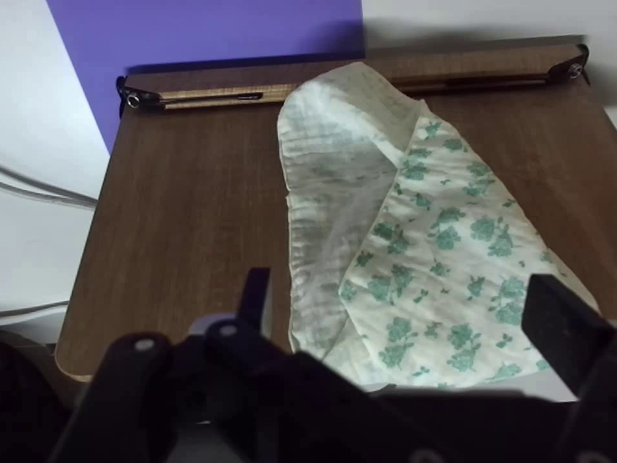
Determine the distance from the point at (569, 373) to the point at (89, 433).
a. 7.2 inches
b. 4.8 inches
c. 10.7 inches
b
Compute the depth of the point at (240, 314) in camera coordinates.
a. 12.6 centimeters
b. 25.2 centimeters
a
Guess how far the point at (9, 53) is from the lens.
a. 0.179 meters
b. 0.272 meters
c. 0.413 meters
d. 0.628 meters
c
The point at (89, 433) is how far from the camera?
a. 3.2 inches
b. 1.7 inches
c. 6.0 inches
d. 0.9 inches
a
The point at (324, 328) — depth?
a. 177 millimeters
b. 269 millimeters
b
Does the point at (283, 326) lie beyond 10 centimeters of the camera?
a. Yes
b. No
a
